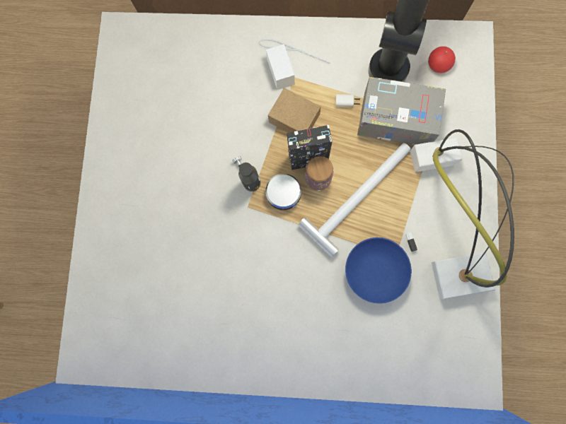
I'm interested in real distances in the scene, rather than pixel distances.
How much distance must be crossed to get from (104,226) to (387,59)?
0.786 m

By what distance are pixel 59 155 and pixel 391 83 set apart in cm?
137.5

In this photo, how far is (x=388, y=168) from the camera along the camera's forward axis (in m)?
1.163

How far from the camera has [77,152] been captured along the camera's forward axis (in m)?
1.905

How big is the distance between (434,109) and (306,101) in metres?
0.296

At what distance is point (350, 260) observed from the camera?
1.128 meters

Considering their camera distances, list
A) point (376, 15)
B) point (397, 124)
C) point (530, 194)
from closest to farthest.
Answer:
1. point (397, 124)
2. point (376, 15)
3. point (530, 194)

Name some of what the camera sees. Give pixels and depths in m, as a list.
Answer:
- hammer (351,203): 1.150 m
- bottle (249,177): 1.078 m
- plug (411,242): 1.143 m

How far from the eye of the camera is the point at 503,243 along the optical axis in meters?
1.781

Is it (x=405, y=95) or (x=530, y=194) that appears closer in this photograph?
(x=405, y=95)

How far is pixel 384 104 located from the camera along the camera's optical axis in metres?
1.119

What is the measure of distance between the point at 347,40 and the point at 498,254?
670mm

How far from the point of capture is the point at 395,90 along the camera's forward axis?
112.4 centimetres

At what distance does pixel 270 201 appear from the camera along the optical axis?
115.0 cm

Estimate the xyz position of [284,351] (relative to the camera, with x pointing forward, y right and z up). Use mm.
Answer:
(1124, 4, -323)

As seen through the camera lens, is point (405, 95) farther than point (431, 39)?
No

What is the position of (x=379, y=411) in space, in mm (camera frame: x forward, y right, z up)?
(1010, 201, -415)

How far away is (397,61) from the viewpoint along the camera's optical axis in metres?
1.122
